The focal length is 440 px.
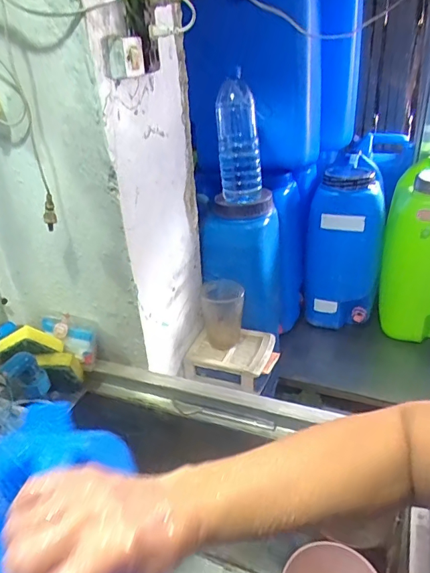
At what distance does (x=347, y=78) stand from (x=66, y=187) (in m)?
0.773

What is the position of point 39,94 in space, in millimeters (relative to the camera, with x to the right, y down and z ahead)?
(-235, -257, 587)

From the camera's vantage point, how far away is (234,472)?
318 mm

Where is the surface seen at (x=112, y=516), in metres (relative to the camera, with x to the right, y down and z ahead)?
(-0.058, 0.130, 0.249)

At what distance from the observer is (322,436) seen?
13.64 inches

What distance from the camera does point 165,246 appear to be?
2.587 feet

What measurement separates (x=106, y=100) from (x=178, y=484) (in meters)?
0.466

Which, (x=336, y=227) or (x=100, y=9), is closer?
(x=100, y=9)

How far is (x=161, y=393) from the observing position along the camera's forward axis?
2.372ft

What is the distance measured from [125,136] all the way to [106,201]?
3.71 inches

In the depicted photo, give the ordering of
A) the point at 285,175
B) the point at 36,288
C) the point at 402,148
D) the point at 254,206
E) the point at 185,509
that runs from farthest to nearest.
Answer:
the point at 402,148, the point at 285,175, the point at 254,206, the point at 36,288, the point at 185,509

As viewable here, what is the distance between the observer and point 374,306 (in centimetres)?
122.3

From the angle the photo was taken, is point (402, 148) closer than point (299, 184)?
No

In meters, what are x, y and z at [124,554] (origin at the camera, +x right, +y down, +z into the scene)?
(-0.048, 0.144, 0.236)

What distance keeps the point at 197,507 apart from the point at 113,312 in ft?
1.620

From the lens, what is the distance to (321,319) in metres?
1.261

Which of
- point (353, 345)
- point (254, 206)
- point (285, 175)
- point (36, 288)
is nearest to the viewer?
point (36, 288)

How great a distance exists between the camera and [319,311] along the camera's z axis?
1251mm

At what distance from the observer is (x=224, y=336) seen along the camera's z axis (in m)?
0.957

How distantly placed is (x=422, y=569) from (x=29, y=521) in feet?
1.317

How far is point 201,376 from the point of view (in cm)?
95.0

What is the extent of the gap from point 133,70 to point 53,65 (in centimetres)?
10.1

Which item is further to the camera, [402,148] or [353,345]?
[402,148]
